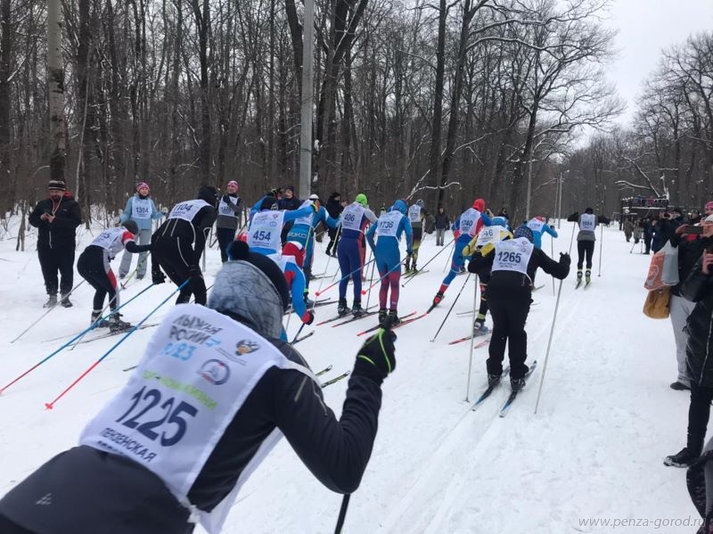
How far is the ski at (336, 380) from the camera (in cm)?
564.5
